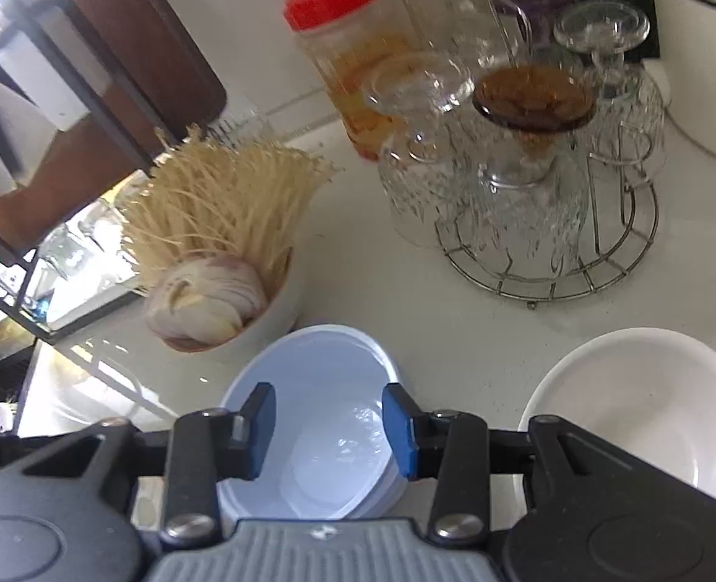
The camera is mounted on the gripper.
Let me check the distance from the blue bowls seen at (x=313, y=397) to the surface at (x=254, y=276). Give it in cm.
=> 8.2 centimeters
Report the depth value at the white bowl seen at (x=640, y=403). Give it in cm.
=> 20.8 centimeters
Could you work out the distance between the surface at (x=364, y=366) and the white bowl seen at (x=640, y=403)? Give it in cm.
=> 15.8 centimeters
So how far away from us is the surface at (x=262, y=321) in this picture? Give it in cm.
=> 27.2 centimeters
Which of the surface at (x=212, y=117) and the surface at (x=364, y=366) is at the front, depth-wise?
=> the surface at (x=364, y=366)
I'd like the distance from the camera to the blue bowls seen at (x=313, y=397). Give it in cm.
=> 27.4 centimeters
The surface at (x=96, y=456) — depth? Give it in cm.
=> 6.9 centimeters
